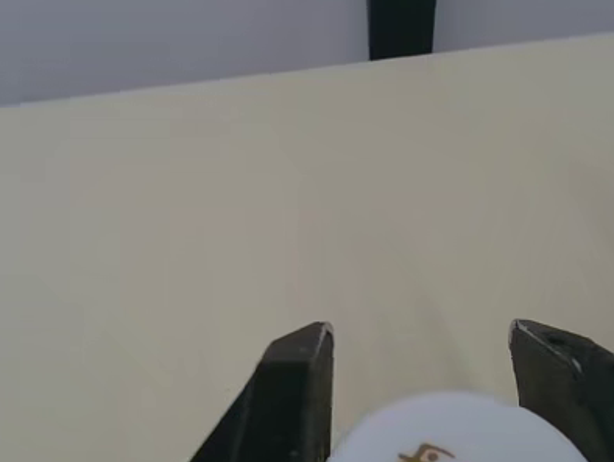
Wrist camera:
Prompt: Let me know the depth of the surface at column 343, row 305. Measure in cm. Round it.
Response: 28 cm

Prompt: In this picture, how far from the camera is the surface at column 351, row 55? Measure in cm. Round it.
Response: 66 cm

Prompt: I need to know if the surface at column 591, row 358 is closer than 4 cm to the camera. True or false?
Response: False

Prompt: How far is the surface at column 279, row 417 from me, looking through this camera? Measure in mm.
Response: 69 mm

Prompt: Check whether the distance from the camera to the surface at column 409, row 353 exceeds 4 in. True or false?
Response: True

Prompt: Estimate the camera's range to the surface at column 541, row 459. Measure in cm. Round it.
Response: 6 cm

